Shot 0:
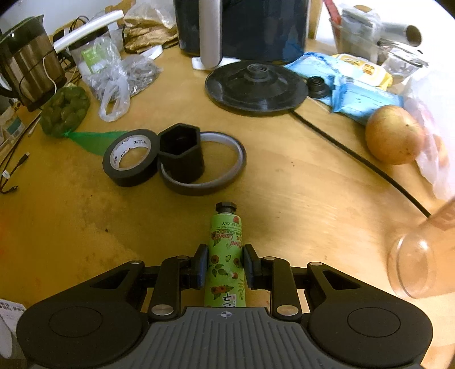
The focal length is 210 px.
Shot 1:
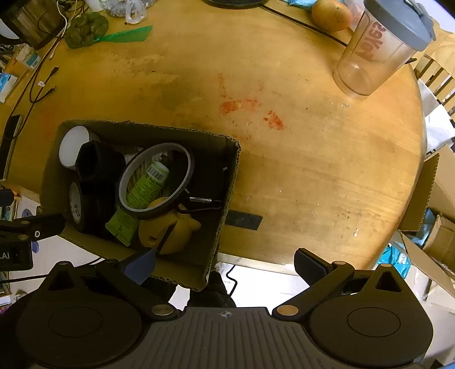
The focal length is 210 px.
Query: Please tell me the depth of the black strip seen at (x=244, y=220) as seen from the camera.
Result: 24.3 cm
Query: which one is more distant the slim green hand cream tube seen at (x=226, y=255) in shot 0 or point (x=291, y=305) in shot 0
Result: The slim green hand cream tube seen at (x=226, y=255) in shot 0
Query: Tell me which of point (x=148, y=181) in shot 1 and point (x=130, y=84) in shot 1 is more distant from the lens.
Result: Point (x=130, y=84) in shot 1
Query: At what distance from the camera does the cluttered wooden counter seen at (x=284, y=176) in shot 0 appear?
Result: 21.3 cm
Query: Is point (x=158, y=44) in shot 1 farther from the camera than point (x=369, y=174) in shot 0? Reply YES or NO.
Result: YES
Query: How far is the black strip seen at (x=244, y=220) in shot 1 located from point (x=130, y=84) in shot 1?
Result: 26.7 cm
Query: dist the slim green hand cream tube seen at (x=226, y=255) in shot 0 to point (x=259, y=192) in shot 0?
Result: 9.5 cm
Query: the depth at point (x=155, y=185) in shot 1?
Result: 21.6 cm
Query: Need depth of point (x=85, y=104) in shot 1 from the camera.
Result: 27.7 cm
